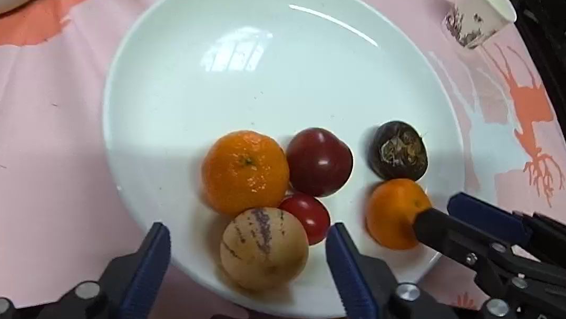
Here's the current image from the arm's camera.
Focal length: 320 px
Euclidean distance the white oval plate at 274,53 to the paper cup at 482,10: 24 cm.
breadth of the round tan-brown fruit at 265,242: 4 cm.
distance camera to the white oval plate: 24 cm.
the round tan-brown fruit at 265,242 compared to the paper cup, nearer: The round tan-brown fruit.
